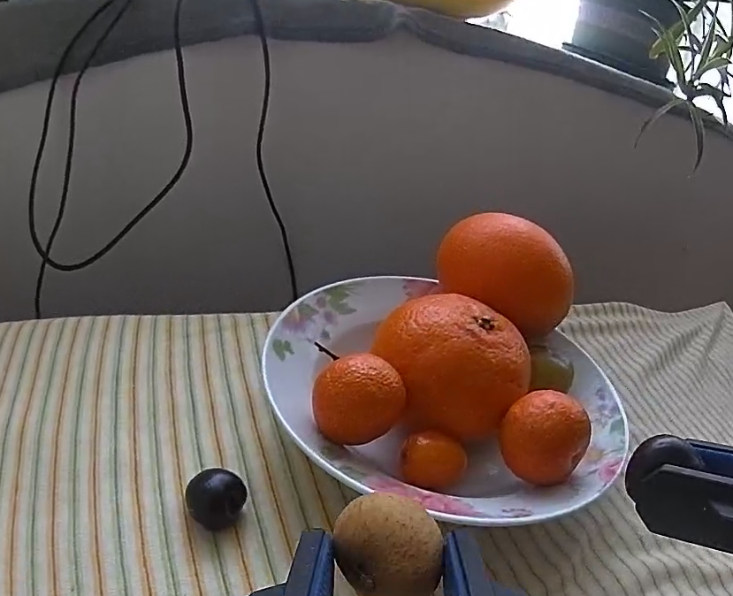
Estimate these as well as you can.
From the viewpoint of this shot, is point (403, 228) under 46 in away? yep
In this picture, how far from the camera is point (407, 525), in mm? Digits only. 109
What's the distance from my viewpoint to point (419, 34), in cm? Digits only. 40.7
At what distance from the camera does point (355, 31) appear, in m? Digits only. 0.394
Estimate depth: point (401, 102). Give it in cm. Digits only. 43.7
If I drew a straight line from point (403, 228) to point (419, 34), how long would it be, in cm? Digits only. 18.1
